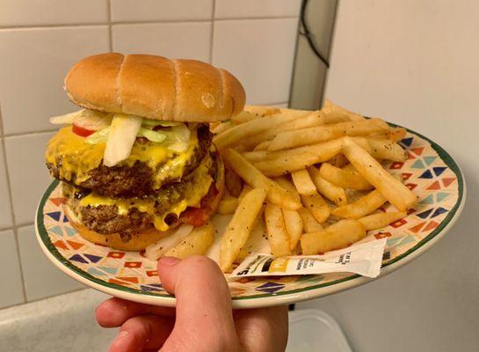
Which would measure longer end to end, the pile of french fries or the beef patty located at (136, 172)? Answer: the pile of french fries
Measure the brown crust of bun located at (155, 88) for me, longest side. Answer: 10.9 centimetres
How far is the brown crust of bun located at (155, 88) from the pile of french fries located at (300, 182)? Answer: 11.5 centimetres
In this picture, how far from the camera is the pile of french fries? Answer: 51.3 centimetres
